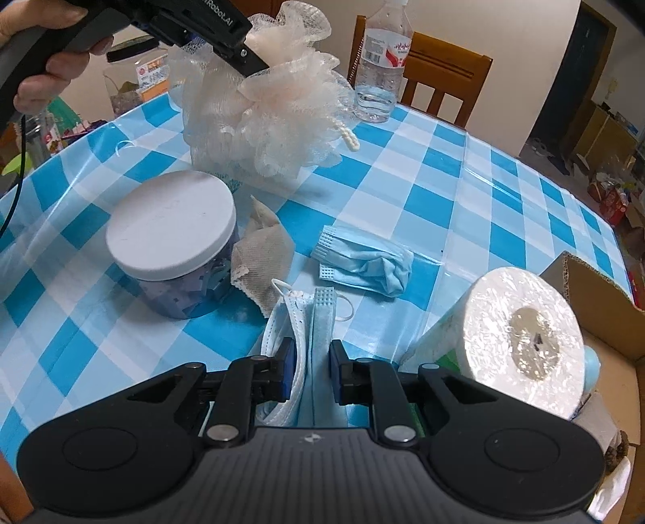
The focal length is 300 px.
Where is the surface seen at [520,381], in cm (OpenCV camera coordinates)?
(9.8, 5.0, 11.0)

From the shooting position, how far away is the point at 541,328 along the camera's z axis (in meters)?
0.126

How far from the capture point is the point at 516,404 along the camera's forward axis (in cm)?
6.2

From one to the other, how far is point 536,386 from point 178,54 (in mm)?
315

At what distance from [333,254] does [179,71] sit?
0.630 feet

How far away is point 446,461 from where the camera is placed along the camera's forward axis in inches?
1.90

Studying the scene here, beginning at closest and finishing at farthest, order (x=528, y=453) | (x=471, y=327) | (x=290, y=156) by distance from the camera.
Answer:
(x=528, y=453), (x=471, y=327), (x=290, y=156)

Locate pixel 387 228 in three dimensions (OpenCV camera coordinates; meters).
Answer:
(0.074, -0.048, 0.291)

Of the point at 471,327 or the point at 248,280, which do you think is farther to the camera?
the point at 248,280

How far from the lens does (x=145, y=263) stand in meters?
0.163

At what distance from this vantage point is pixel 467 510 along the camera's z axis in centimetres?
3.5

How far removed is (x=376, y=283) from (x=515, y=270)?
0.116 metres

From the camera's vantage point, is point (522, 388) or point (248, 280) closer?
point (522, 388)

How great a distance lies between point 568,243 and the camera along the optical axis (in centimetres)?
32.1

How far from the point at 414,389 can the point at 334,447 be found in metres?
0.048

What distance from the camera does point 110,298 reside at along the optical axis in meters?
0.220

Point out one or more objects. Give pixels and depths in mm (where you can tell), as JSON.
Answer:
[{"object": "white-lidded jar", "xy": [173, 242], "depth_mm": 174}, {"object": "toilet roll", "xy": [520, 339], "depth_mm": 123}, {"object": "beige cloth", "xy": [262, 250], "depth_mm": 206}, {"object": "light blue face mask", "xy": [319, 319], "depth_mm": 137}, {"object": "open cardboard box", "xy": [597, 298]}]

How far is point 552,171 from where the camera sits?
204.5 centimetres
